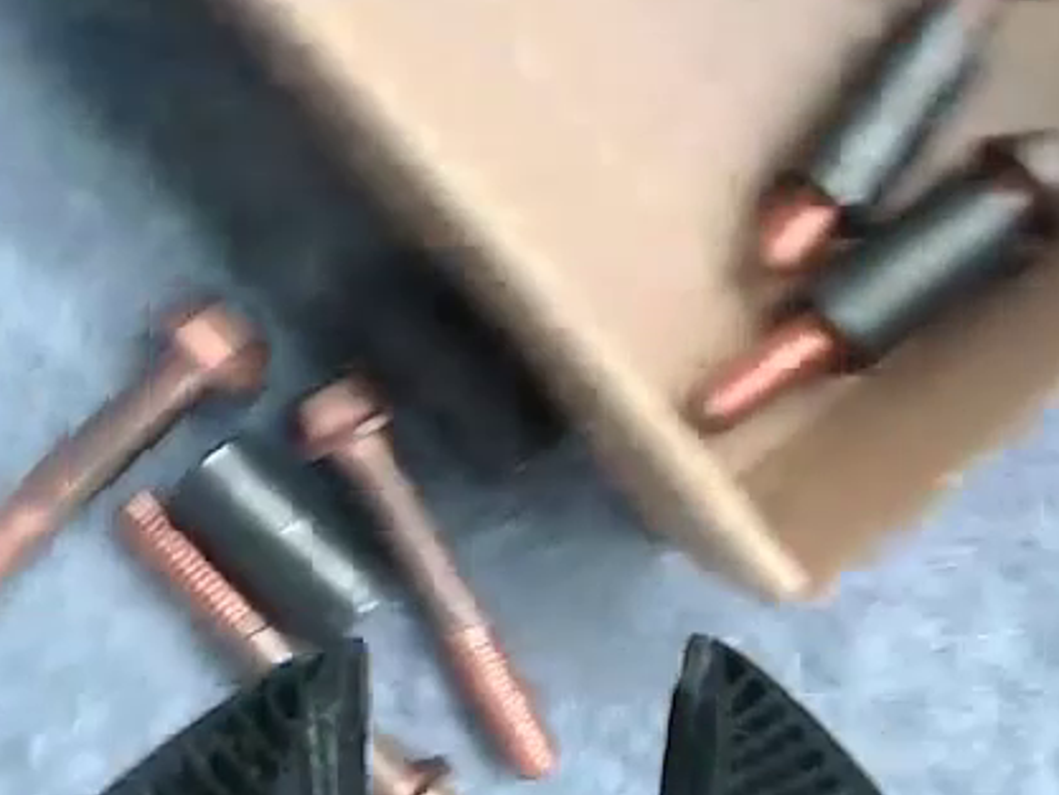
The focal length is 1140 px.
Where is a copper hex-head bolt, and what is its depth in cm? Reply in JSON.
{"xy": [341, 417], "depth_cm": 17.6}
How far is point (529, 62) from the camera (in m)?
0.188
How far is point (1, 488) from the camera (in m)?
0.184
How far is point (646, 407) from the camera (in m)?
0.142
